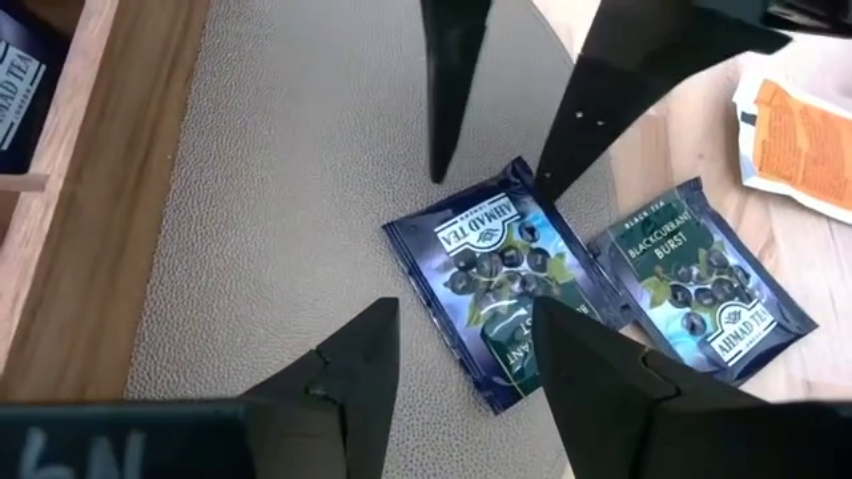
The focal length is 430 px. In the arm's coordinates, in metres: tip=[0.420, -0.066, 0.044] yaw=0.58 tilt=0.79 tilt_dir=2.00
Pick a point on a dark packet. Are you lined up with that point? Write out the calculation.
Dark packet: at (489, 250)
Where the gripper would land, going straight down: (441, 350)
Gap right in the picture ≈ 0.018 m
Gap up in the picture ≈ 0.036 m
Picture right, in the arm's axes = (cos(yaw), sin(yaw)) = (cos(0.58), sin(0.58)) = (0.836, 0.548)
Picture up, in the arm's axes = (-sin(yaw), cos(yaw)) = (-0.548, 0.836)
Move = gap right × picture right + gap up × picture up = 0.018 × (0.836, 0.548) + 0.036 × (-0.548, 0.836) = (-0.005, 0.040) m
Target = tip + move = (0.420, -0.066) + (-0.005, 0.040) = (0.415, -0.026) m
Length of the move = √((-0.005)² + 0.040²) = 0.040 m
Lined up (within 0.02 m)? 0.040 ≥ 0.02, so no
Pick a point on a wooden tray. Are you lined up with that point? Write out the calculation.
Wooden tray: at (81, 220)
Where the gripper would land, going straight down: (441, 350)
Gap right in the picture ≈ -0.102 m
Gap up in the picture ≈ 0.025 m
Picture right, in the arm's axes = (cos(yaw), sin(yaw)) = (cos(0.58), sin(0.58)) = (0.836, 0.548)
Picture up, in the arm's axes = (-sin(yaw), cos(yaw)) = (-0.548, 0.836)
Move = gap right × picture right + gap up × picture up = -0.102 × (0.836, 0.548) + 0.025 × (-0.548, 0.836) = (-0.099, -0.035) m
Target = tip + move = (0.420, -0.066) + (-0.099, -0.035) = (0.321, -0.101) m
Length of the move = √((-0.099)² + (-0.035)²) = 0.105 m
Lined up (within 0.02 m)? 0.105 ≥ 0.02, so no
